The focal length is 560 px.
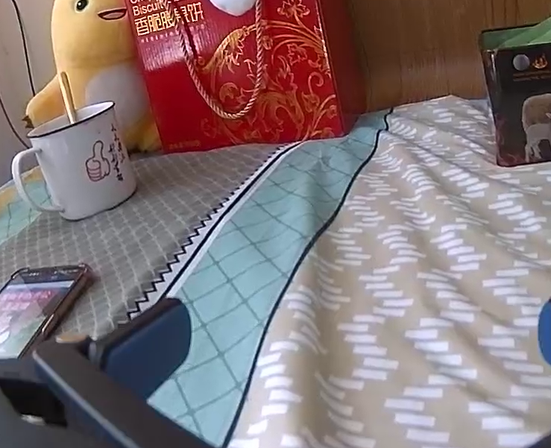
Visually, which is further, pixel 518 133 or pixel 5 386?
pixel 518 133

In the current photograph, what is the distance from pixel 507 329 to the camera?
0.738 feet

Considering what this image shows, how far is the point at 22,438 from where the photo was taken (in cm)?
6.6

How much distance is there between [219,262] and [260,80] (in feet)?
0.81

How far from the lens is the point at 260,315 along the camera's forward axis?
27.9 cm

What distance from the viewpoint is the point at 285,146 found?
0.52 metres

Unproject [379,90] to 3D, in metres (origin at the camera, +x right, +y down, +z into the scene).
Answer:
(0.116, -0.150, 0.606)

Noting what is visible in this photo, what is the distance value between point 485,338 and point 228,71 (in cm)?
39.8

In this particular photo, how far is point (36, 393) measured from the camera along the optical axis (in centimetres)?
8.9

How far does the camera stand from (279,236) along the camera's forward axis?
0.35 meters

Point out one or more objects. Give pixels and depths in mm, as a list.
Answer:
- white mug [83,159]: 473 mm
- yellow duck plush [90,48]: 553 mm
- red biscuit gift box [243,48]: 523 mm
- phone [27,310]: 344 mm

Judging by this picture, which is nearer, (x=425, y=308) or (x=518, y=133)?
(x=425, y=308)

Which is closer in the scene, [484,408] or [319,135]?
[484,408]

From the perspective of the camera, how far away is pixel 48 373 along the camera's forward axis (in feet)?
0.28

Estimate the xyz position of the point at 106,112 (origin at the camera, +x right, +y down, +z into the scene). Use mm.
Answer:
(-156, -97, 483)

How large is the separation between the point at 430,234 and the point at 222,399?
6.05 inches

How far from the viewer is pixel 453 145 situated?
423 mm

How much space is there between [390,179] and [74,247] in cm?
25.7
